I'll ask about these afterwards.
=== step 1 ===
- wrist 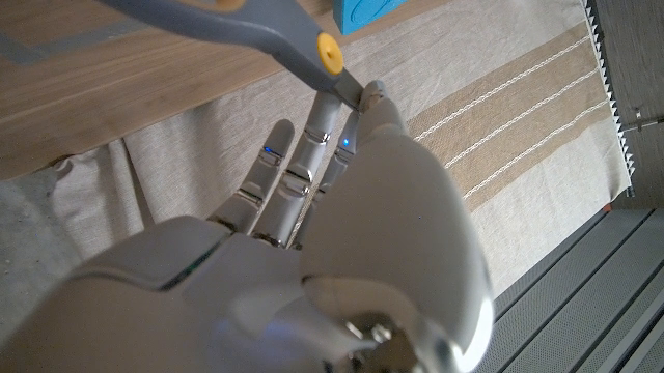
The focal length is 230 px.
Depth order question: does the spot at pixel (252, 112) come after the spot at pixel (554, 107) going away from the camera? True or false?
false
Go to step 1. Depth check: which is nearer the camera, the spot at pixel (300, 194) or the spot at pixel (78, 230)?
spot at pixel (300, 194)
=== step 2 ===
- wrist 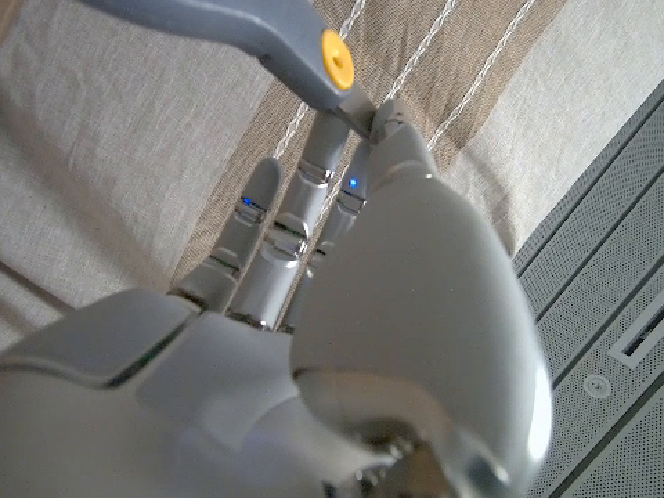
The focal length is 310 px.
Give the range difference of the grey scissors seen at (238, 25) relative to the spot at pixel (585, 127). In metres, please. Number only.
-0.530
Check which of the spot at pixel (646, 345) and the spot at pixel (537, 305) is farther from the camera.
spot at pixel (537, 305)
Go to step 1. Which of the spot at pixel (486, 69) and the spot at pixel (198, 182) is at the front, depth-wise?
spot at pixel (198, 182)
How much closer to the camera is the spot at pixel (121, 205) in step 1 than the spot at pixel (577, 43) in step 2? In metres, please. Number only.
0.091
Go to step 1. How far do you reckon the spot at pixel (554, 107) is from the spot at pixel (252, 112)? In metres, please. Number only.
0.966
